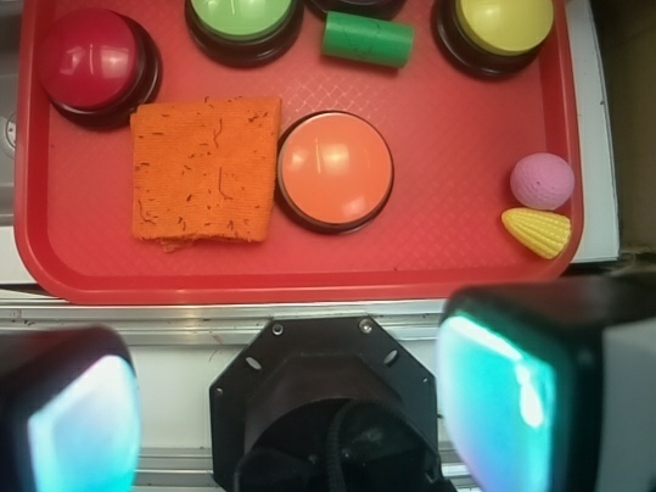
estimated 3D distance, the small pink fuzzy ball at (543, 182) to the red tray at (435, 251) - 8.7 centimetres
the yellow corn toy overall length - 4.5 centimetres
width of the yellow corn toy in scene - 2.8 centimetres
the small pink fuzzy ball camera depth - 26.5 centimetres
